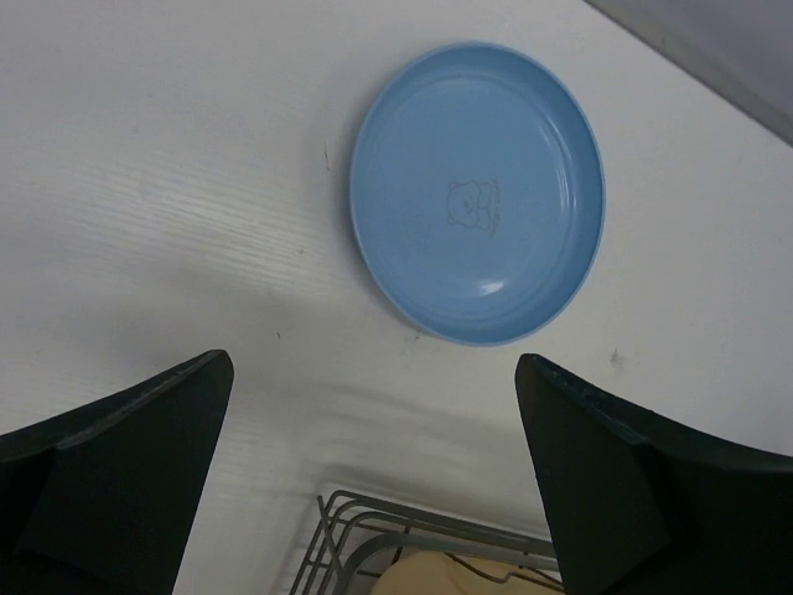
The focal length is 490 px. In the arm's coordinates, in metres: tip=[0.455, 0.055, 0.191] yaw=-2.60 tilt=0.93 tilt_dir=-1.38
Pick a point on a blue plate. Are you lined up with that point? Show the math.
Blue plate: at (476, 191)
Where the gripper would land if it went straight down: (270, 323)
Gap right in the picture: about 0.142 m
Gap up in the picture: about 0.091 m
Picture right, in the arm's axes = (cos(yaw), sin(yaw)) = (cos(-2.60), sin(-2.60)) = (-0.857, -0.516)
Picture up, in the arm's axes = (-sin(yaw), cos(yaw)) = (0.516, -0.857)
Move = gap right * picture right + gap up * picture up = 0.142 * (-0.857, -0.516) + 0.091 * (0.516, -0.857) = (-0.075, -0.151) m
Goal = tip + move = (0.455, 0.055) + (-0.075, -0.151) = (0.380, -0.096) m
Distance to move = sqrt((-0.075)^2 + (-0.151)^2) = 0.169 m
Lined up (within 0.02 m)? 0.169 >= 0.02, so no
